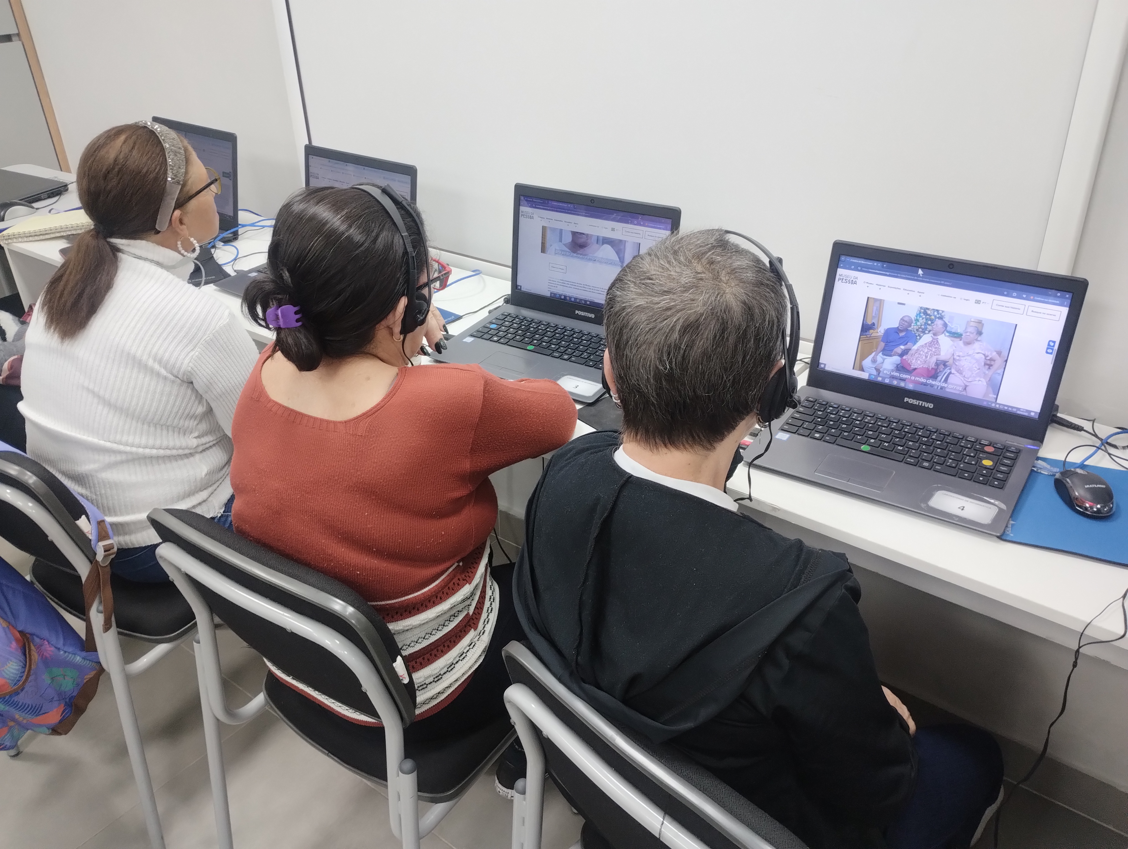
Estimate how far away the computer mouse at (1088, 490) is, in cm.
115.9
